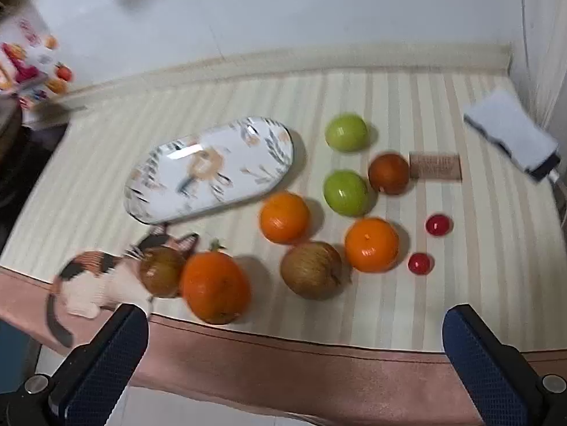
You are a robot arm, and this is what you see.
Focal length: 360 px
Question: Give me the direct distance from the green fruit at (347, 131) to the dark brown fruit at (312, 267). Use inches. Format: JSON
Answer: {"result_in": 8.1}

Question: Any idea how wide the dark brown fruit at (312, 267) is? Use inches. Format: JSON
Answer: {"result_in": 2.7}

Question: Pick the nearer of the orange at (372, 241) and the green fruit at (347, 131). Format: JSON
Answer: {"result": "orange"}

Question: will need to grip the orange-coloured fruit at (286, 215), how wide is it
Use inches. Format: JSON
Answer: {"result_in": 2.4}

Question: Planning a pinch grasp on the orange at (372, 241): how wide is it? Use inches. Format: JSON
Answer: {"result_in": 2.4}

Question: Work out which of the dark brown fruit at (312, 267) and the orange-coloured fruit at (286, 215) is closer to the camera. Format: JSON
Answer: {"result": "dark brown fruit"}

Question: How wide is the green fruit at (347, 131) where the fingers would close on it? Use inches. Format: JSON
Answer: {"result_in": 2.3}

